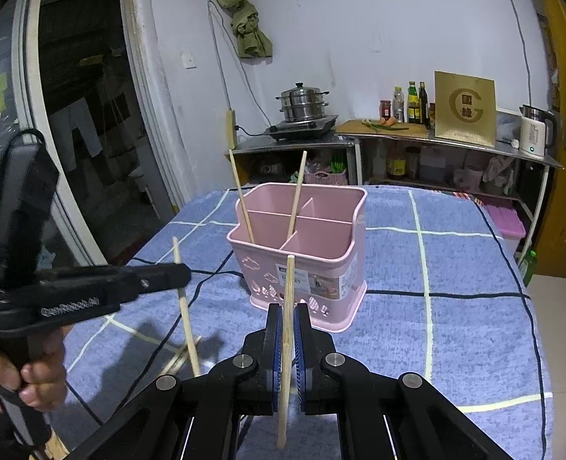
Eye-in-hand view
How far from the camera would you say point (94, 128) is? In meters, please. 1.908 m
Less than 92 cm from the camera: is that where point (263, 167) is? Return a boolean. false
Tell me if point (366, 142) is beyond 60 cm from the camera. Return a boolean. true
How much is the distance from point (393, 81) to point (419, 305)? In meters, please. 1.426 m
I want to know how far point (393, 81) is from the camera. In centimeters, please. 117.9 cm
